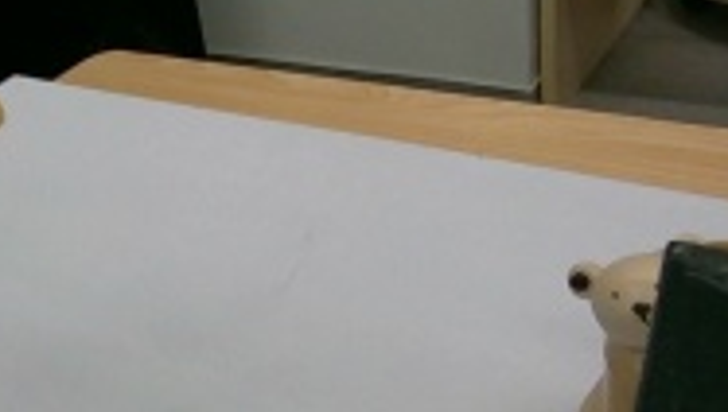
What depth does the camera see the spot at (527, 161) at?
Answer:
19.8 inches
Quick one: depth of the spot at (620, 375)?
Answer:
10.0 inches
How far does the spot at (620, 375) sit from the spot at (449, 99)?
Answer:
13.6 inches
Can you tell how far the spot at (648, 9) is from the camera?
Answer:
81.8 inches
Report the point-to-point distance between the spot at (114, 375) and the spot at (251, 5).
Answer:
62.1 inches
